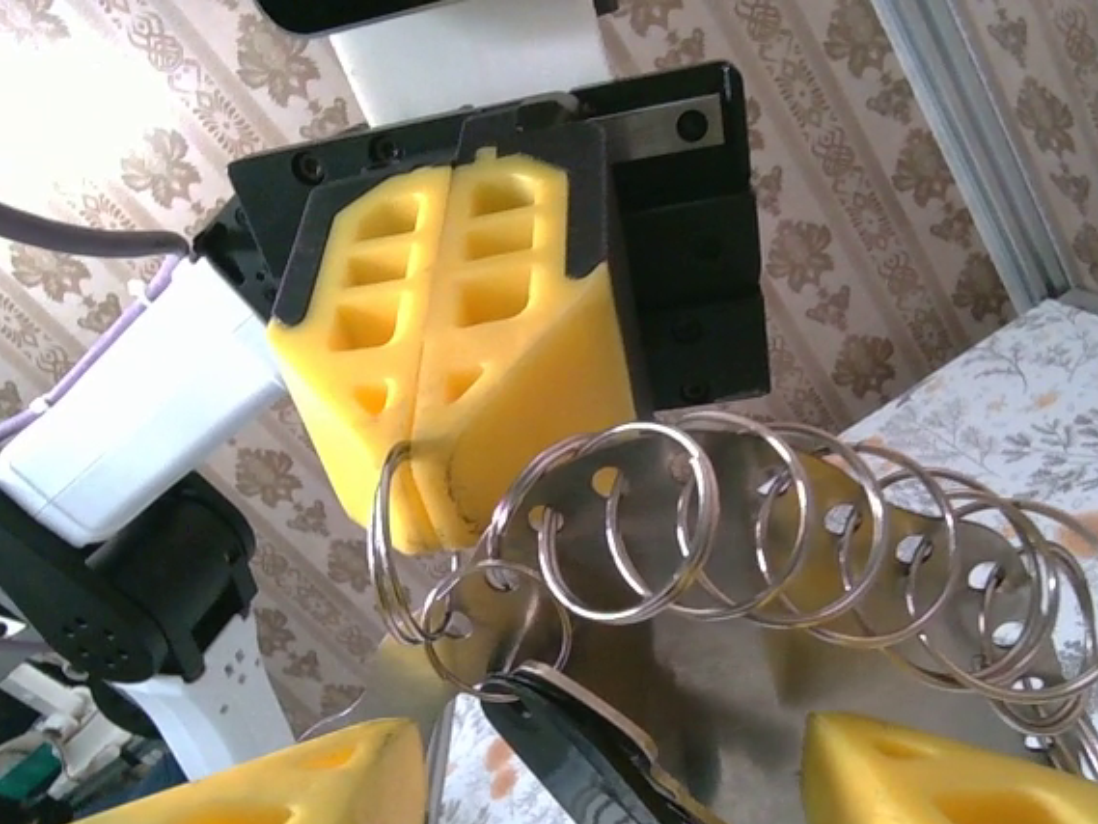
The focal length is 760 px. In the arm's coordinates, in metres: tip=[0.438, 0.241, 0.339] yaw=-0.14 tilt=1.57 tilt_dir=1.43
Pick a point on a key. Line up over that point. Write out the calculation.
Key: at (603, 788)
Spot straight below the gripper: (616, 753)
Error right in the picture ≈ -0.005 m
Error up in the picture ≈ 0.002 m
Picture right, in the arm's axes = (cos(yaw), sin(yaw)) = (cos(-0.14), sin(-0.14)) = (0.990, -0.140)
Picture up, in the arm's axes = (-sin(yaw), cos(yaw)) = (0.140, 0.990)
Move = error right · picture right + error up · picture up = -0.005 · (0.990, -0.140) + 0.002 · (0.140, 0.990) = (-0.005, 0.003) m
Target = tip + move = (0.438, 0.241) + (-0.005, 0.003) = (0.433, 0.244) m
Distance to move = √((-0.005)² + 0.003²) = 0.006 m
Already lined up (within 0.02 m)? 0.006 < 0.02, so yes
